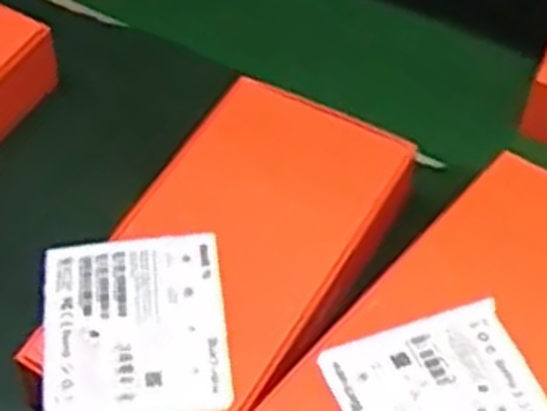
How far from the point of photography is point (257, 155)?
1.660ft

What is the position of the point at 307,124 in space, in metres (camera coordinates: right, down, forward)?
(0.015, -0.038, 0.521)

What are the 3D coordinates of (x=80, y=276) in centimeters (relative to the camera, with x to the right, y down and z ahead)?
(-8.1, 3.0, 44.8)

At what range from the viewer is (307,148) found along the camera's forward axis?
516 mm

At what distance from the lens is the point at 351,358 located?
1.369 feet

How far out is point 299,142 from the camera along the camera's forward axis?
51.6cm

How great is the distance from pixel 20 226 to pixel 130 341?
0.423 feet

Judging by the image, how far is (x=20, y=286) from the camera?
50.2 centimetres

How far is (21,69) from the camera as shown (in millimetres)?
551

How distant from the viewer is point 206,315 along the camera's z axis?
43.7 cm

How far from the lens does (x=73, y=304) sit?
1.436ft

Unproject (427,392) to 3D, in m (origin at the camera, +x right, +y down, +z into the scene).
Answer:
(0.056, 0.069, 0.413)

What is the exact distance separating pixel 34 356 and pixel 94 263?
0.050 meters

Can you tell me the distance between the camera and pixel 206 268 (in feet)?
1.480

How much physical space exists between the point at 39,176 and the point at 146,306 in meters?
0.142

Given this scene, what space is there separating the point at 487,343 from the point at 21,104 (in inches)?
11.28

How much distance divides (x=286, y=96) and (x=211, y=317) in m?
0.133
